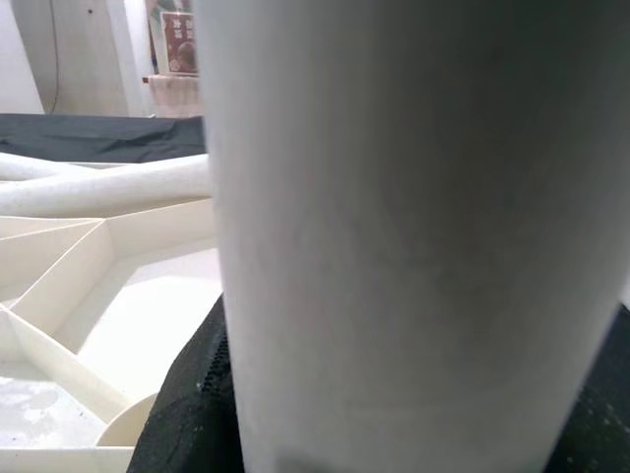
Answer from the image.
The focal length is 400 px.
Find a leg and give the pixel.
column 413, row 228
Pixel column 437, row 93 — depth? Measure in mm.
38
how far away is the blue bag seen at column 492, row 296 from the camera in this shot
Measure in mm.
Can't see any blue bag.
